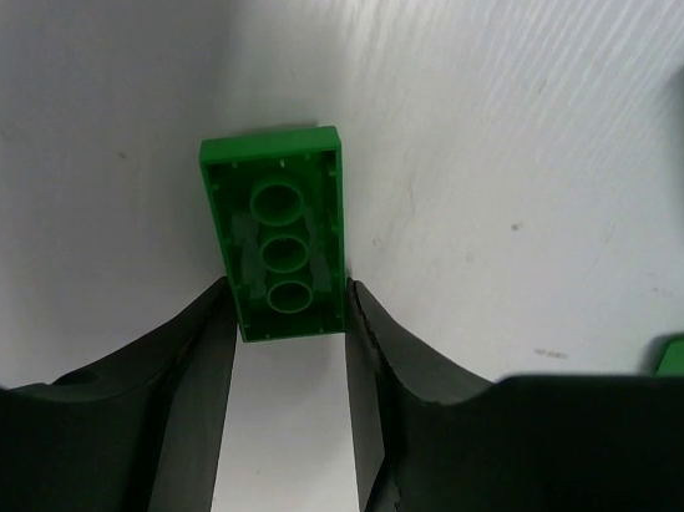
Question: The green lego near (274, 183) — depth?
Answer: Approximately 0.11 metres.

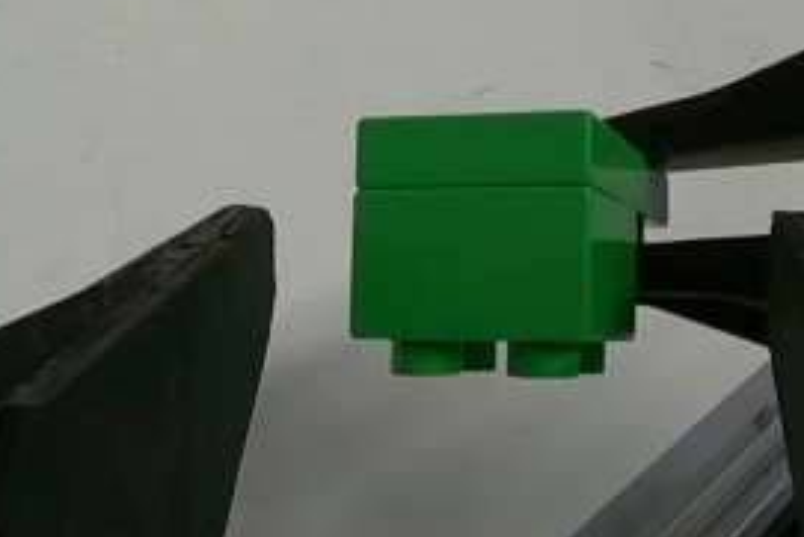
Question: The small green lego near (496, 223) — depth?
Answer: Approximately 0.15 metres.

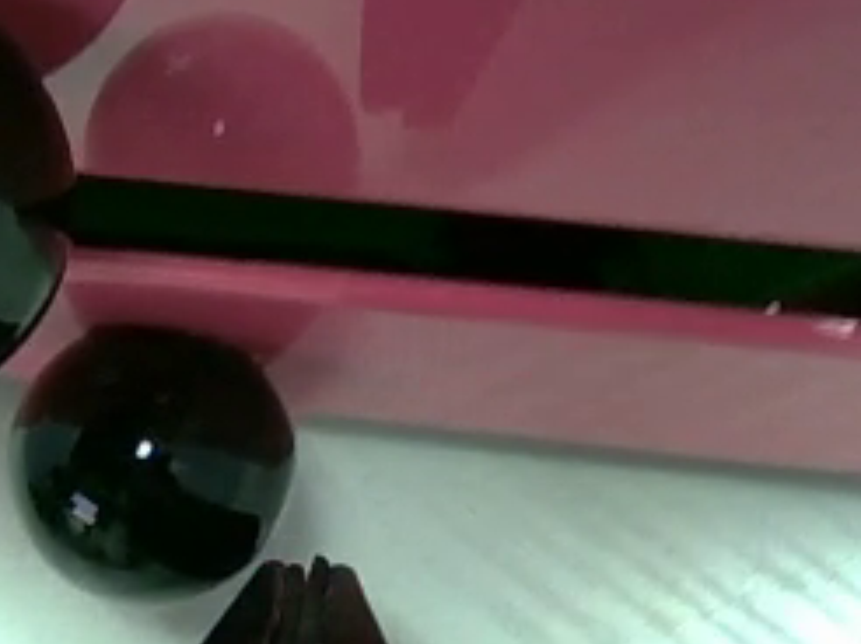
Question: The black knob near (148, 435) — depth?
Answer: Approximately 0.13 metres.

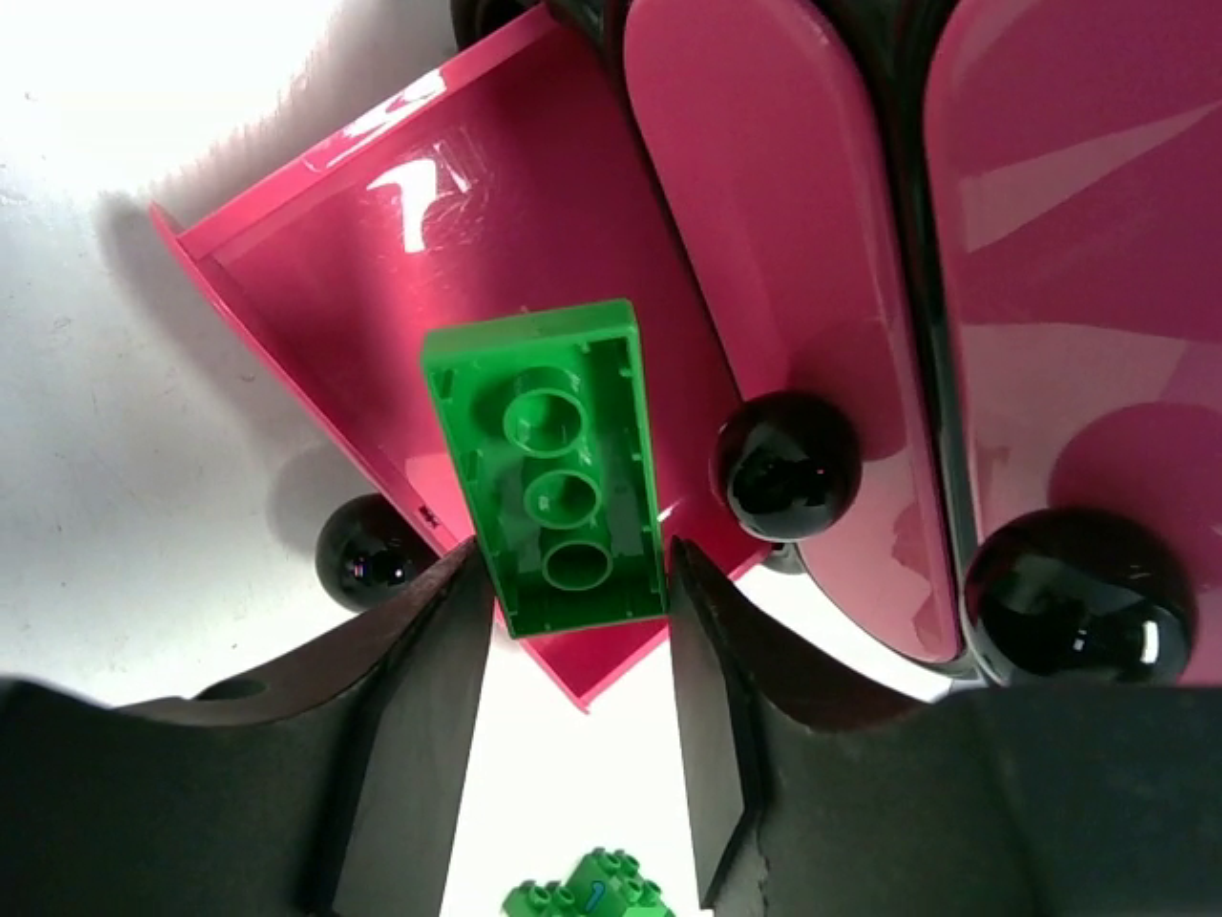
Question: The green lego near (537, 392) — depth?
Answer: Approximately 0.11 metres.

